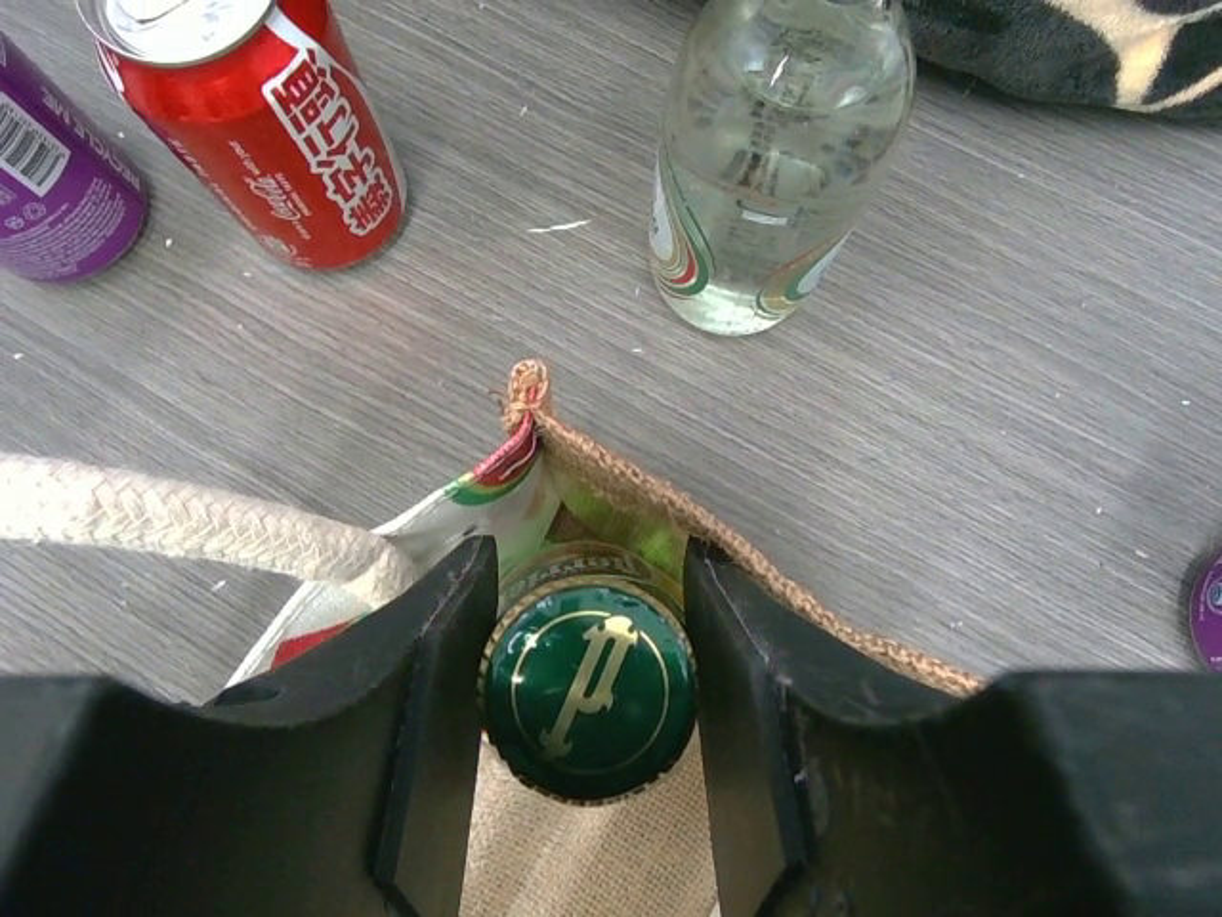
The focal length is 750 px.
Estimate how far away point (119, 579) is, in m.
0.276
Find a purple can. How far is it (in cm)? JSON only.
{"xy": [73, 201], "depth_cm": 26.2}
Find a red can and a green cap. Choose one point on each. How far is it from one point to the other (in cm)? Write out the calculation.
Red can: pixel (249, 86), depth ≈ 19.8 cm
Green cap: pixel (587, 679), depth ≈ 11.5 cm
Difference across the image ≈ 16.3 cm
Depth difference = 19.8 − 11.5 = 8.3 cm
Distance = √(difference across the image² + depth difference²) = √(16.3² + 8.3²) = 18.3 cm
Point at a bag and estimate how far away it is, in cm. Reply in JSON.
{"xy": [545, 858], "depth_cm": 25.0}
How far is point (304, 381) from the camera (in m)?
0.291
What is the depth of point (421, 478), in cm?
28.3
